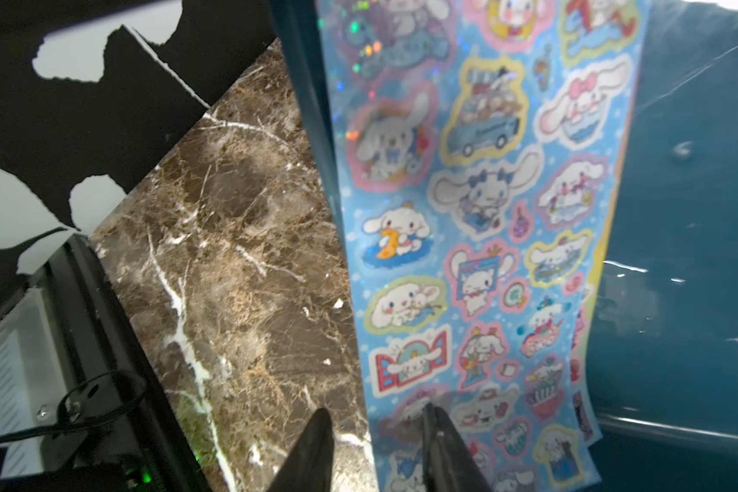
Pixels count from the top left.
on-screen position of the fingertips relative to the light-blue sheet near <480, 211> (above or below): Below
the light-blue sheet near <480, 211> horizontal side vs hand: Right
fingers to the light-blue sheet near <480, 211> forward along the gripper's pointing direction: 0.009 meters
